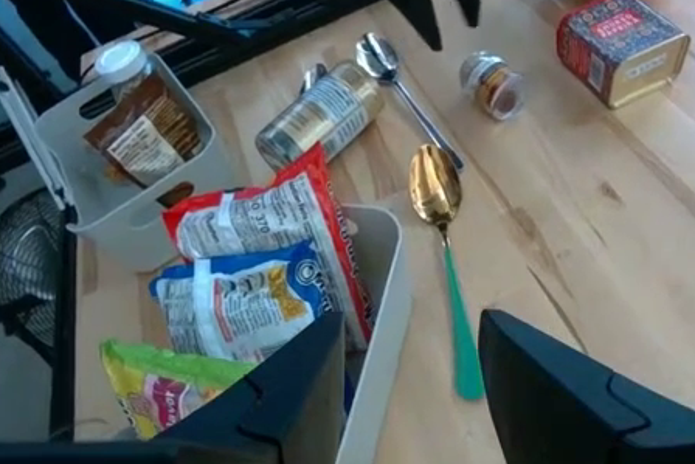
Question: Were the teal handle exchanged with an item placed at the very middle of the picture, in which direction, right or left, would the teal handle be carried?
Answer: Left

Question: After exchanging the two side halves of this picture, would the right half contain the teal handle?
Answer: No

